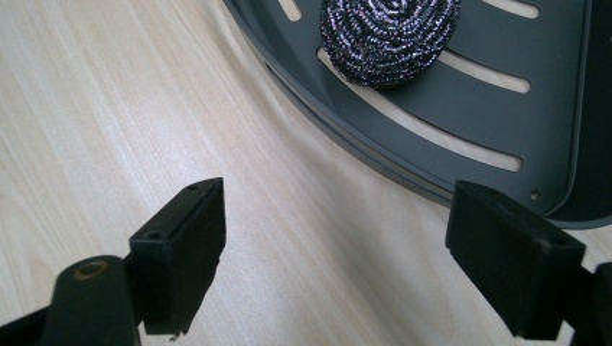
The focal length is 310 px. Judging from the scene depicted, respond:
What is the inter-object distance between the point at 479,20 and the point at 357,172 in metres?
0.101

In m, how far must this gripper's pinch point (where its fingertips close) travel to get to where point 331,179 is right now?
0.049

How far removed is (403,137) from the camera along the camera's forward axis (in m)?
0.157

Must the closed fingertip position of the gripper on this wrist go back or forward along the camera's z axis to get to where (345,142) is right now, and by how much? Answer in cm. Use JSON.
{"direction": "forward", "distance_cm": 3.8}

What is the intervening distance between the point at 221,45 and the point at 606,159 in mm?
190

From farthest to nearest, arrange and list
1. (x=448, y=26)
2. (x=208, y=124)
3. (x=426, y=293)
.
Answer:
(x=208, y=124), (x=426, y=293), (x=448, y=26)

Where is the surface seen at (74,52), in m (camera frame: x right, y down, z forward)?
(-0.136, -0.072, 0.183)

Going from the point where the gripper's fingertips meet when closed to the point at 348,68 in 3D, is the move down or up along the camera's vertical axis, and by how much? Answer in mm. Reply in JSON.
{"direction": "up", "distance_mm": 57}

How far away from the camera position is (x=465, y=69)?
0.523ft

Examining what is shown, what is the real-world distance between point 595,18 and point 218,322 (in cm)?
23.8

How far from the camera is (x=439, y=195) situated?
0.133 meters

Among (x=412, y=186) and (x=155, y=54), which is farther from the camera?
(x=155, y=54)

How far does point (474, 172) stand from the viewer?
152 mm

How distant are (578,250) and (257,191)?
0.129 m

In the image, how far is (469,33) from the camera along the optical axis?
16.1 cm

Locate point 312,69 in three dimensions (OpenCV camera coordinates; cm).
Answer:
(0.4, -5.5, 16.7)

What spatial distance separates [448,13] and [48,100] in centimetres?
21.6

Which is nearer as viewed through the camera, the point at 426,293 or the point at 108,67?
the point at 426,293

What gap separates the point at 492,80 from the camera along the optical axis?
15.7 centimetres

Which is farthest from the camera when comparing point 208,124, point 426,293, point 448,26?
point 208,124

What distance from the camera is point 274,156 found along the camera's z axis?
0.165m

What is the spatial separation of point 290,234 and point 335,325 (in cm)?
4.9

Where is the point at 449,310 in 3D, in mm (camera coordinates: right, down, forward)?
(69, 65, 148)

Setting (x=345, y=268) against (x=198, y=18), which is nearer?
(x=345, y=268)

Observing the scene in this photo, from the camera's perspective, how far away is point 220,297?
0.159 meters

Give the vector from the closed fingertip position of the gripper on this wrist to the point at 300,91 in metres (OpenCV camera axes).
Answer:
(-0.011, -0.041, 0.014)

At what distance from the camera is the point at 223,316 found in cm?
15.8
